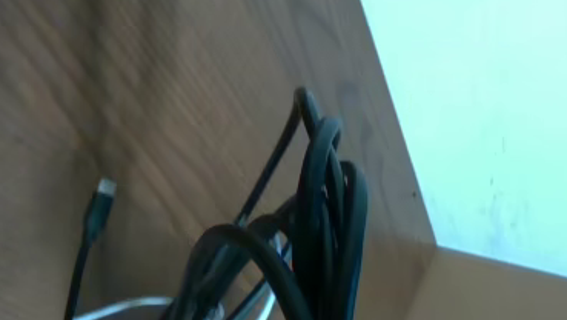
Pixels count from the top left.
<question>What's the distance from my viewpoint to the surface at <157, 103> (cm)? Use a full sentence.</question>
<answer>The surface at <157, 103> is at a depth of 38.1cm.</answer>
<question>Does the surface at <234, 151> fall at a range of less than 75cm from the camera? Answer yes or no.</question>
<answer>Yes</answer>
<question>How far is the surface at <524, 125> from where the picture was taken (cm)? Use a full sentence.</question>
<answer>The camera is separated from the surface at <524, 125> by 64.1cm.</answer>
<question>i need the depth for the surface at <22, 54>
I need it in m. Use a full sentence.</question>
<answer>The surface at <22, 54> appears at a camera distance of 0.299m.</answer>
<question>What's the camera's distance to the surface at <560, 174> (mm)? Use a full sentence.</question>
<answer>Seen from the camera, the surface at <560, 174> lies at a depth of 682mm.</answer>
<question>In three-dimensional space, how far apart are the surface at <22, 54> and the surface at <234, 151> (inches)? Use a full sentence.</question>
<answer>The straight-line distance between the surface at <22, 54> and the surface at <234, 151> is 7.8in.</answer>
